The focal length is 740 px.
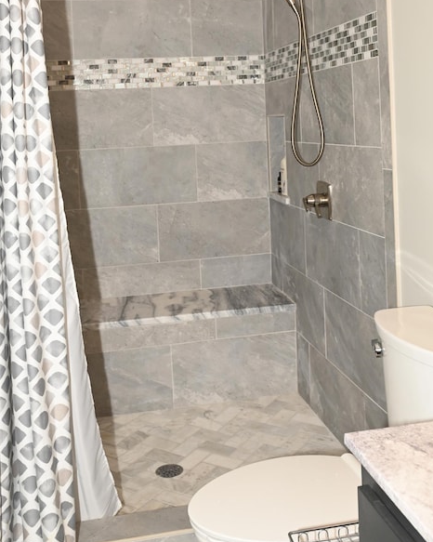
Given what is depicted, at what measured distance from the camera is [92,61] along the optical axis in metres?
3.88

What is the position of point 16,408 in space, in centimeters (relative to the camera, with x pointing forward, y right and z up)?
(222, -60, -41)

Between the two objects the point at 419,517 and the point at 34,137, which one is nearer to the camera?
the point at 419,517

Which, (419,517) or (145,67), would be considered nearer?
(419,517)

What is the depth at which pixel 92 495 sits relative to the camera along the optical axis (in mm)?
2533

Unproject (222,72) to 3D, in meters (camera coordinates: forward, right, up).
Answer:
(4.01, 0.03, 1.08)

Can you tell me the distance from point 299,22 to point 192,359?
1652 millimetres

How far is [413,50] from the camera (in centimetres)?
220

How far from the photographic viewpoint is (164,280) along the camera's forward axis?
4119mm

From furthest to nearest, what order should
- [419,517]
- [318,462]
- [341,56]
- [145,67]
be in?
1. [145,67]
2. [341,56]
3. [318,462]
4. [419,517]

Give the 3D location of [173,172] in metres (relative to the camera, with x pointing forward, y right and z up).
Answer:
(4.04, -0.24, 0.54)

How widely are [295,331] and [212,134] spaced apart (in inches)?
46.8

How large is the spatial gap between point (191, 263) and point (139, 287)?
1.05 ft

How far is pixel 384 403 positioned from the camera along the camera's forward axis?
269 centimetres

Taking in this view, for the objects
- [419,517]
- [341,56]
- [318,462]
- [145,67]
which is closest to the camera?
[419,517]

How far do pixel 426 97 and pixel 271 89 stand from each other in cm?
189

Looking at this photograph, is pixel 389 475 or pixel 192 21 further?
pixel 192 21

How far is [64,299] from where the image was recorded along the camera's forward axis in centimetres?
235

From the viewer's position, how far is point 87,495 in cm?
253

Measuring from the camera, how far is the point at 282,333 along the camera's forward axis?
3.72 metres

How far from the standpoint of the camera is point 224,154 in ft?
13.4

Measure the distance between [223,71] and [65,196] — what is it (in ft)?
3.59

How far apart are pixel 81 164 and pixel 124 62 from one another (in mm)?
584
